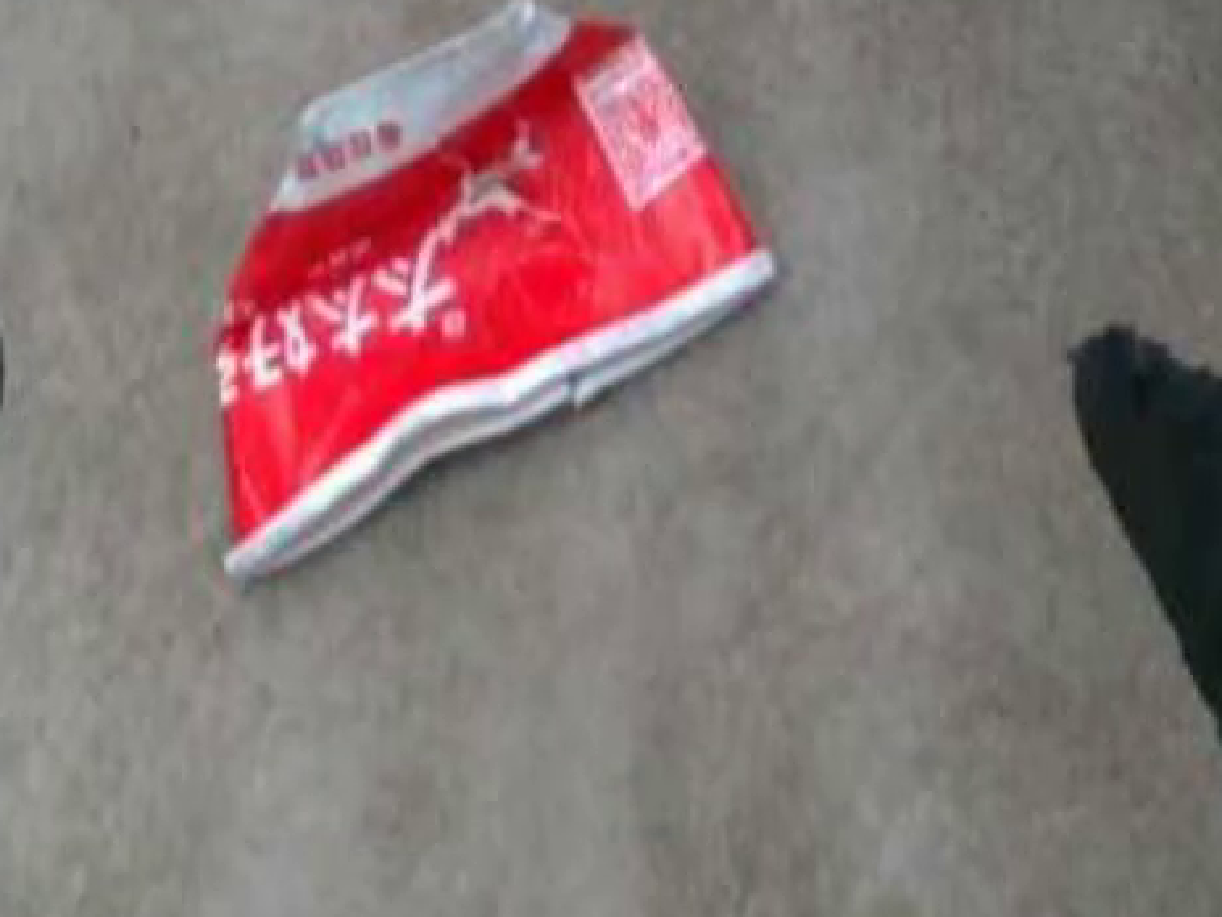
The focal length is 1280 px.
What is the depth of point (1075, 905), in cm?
28.4
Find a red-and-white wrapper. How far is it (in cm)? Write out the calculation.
Position in the image: (499, 222)
Edge pixels: (217, 378), (691, 119)
Size in pixels = √((691 - 217)² + (378 - 119)²) = 540 px
Physical size ≈ 15.3 cm
Depth = focal length · physical size / size in pixels = 1280 · 15.3 / 540 = 36.3 cm
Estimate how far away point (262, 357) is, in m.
0.39
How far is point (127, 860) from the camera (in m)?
0.35
